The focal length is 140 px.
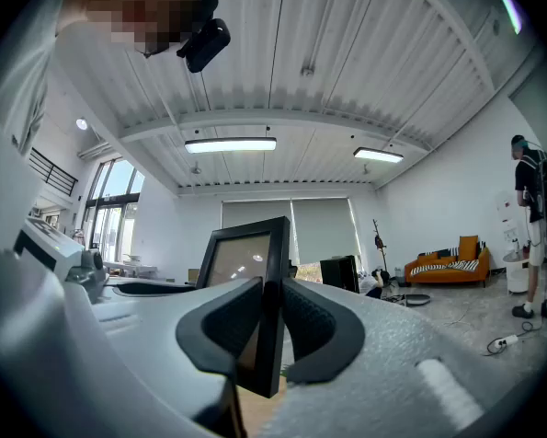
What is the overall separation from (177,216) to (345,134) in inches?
142.31

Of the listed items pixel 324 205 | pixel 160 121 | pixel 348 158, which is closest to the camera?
pixel 160 121

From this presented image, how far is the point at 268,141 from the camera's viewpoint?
144.6 centimetres

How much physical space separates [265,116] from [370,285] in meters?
2.861

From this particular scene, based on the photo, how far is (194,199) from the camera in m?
2.921

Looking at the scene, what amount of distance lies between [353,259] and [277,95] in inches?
96.10

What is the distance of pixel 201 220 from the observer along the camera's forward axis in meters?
2.844

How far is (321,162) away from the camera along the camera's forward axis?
95.30 inches

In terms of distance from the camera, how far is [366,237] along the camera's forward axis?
308.2cm

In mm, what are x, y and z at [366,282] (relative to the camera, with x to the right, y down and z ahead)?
(1539, 1084, 1961)

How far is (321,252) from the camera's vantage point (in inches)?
121.47

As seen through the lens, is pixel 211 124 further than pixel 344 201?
No

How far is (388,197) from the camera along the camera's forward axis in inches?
120.04

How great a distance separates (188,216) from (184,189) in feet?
2.135

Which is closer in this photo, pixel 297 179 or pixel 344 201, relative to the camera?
pixel 297 179

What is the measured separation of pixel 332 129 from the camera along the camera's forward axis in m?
1.452

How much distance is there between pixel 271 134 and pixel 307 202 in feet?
6.535

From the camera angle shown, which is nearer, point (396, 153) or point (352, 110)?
point (352, 110)

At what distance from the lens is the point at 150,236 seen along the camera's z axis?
8.162 feet

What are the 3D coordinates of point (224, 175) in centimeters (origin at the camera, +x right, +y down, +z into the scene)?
(-98.4, -87.4, 261.1)

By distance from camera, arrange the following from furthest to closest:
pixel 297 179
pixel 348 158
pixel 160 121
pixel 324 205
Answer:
pixel 324 205 → pixel 297 179 → pixel 348 158 → pixel 160 121

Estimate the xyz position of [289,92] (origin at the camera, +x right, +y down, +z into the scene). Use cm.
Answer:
(17.1, -135.0, 114.2)

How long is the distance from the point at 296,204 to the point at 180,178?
2.667 meters
